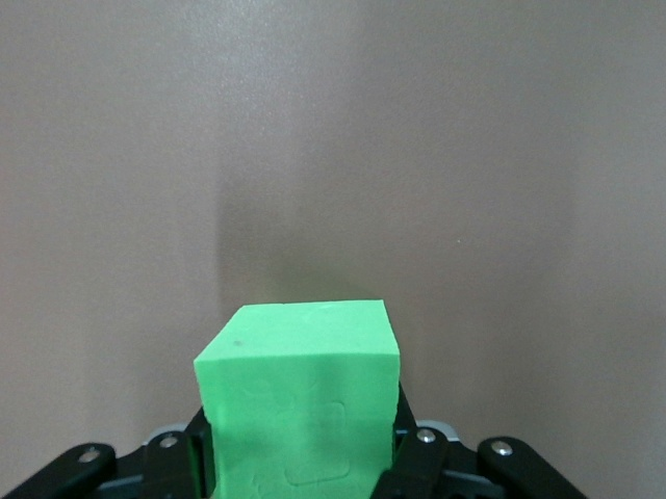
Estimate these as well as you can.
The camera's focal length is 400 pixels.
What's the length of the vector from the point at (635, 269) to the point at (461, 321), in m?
In the real scene, the point at (635, 269) and the point at (461, 321) are separated by 0.079 m, point to point.

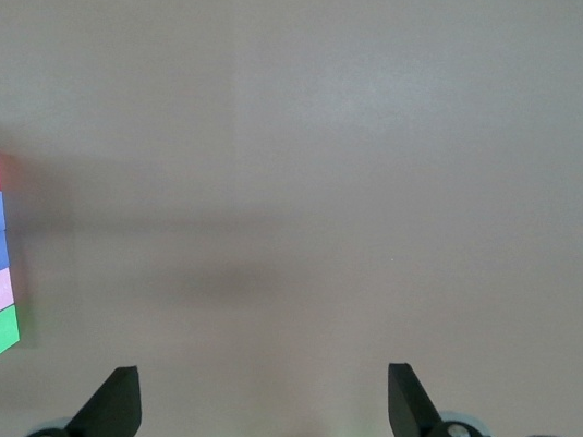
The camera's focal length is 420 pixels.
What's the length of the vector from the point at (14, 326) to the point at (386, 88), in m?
In the real scene, the point at (14, 326) and the point at (386, 88) are separated by 0.688 m, point to point.

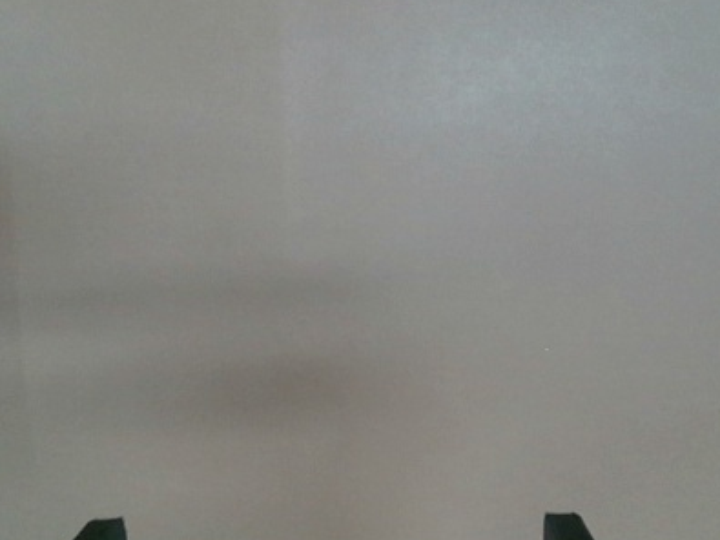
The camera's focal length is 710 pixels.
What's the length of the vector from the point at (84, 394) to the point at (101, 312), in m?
In the real scene, the point at (84, 394) and the point at (101, 312) are separated by 0.083 m, point to point.

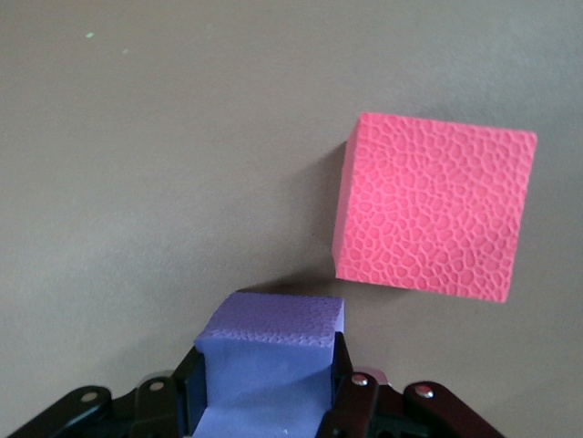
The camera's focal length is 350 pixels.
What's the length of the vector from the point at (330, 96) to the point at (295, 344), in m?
In the real scene, the point at (330, 96) and the point at (295, 344) are separated by 0.124 m, point to point.

